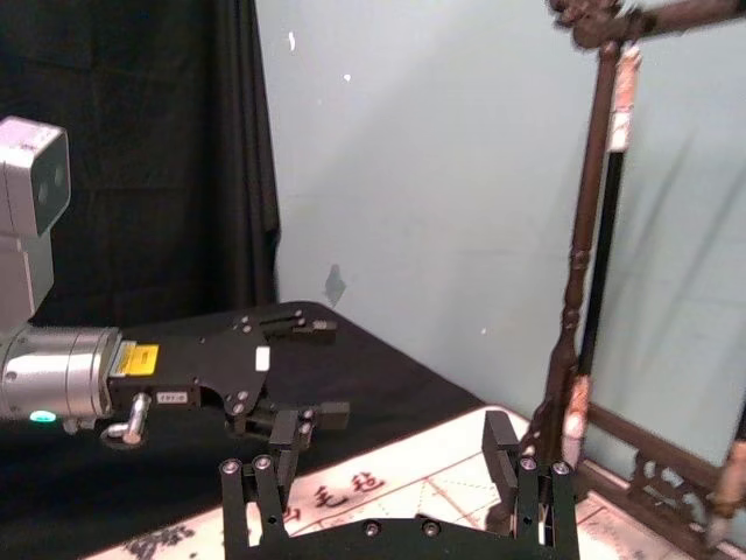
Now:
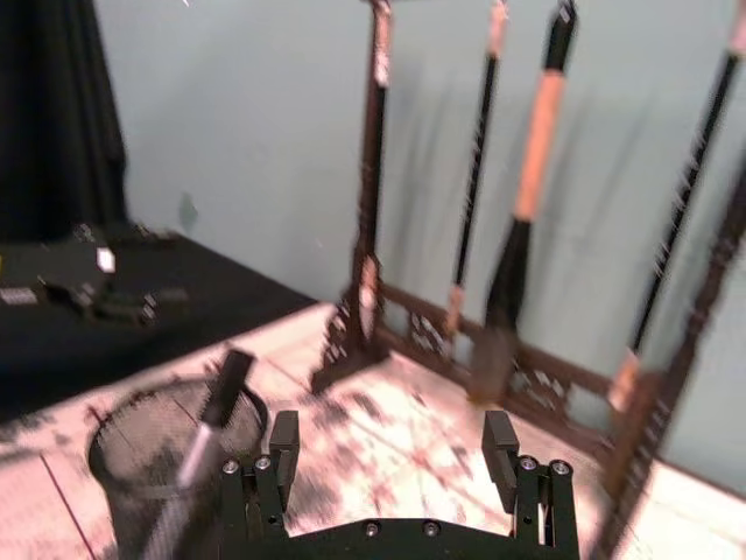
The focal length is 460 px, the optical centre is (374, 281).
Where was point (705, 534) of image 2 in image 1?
out of view
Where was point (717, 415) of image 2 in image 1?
out of view
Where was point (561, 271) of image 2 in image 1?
out of view
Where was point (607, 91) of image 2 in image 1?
out of view
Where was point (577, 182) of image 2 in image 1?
out of view
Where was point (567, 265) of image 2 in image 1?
out of view
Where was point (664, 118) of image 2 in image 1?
out of view
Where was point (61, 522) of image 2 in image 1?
out of view
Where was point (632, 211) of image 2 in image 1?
out of view
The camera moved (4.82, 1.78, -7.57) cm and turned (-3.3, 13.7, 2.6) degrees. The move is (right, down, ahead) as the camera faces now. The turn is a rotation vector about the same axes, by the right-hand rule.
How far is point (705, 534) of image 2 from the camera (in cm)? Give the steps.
In image 1: out of view, so can't triangulate
Estimated depth ≈ 35.2 cm
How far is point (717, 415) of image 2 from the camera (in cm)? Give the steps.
In image 1: out of view, so can't triangulate
Estimated depth ≈ 37.8 cm
